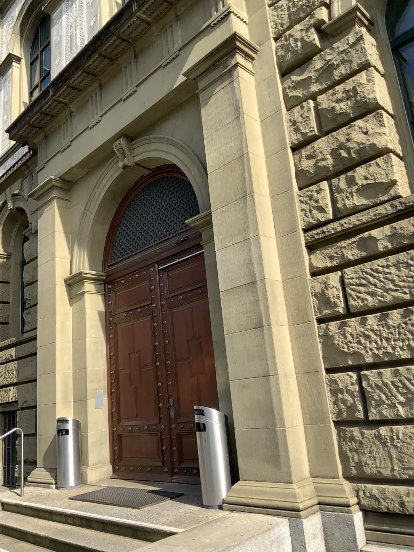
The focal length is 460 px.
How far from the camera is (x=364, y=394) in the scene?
432 centimetres

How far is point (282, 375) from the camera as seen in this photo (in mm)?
4660

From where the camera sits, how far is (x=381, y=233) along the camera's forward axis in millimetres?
4457

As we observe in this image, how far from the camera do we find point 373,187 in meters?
4.61

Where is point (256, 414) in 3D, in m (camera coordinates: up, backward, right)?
(-1.51, -4.82, 0.53)

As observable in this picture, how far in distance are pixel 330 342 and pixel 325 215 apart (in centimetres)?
136

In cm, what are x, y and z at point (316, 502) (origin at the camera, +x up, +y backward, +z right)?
(-219, -434, 105)

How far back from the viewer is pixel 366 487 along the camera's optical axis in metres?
4.17

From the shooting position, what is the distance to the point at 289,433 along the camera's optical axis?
4469 millimetres

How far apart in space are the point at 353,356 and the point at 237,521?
6.07 ft

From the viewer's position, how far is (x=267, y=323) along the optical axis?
489 centimetres

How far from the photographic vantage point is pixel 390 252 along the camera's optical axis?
4348 mm

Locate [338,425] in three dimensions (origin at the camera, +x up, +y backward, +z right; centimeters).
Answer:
(-151, -449, 129)

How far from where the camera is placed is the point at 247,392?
494 cm
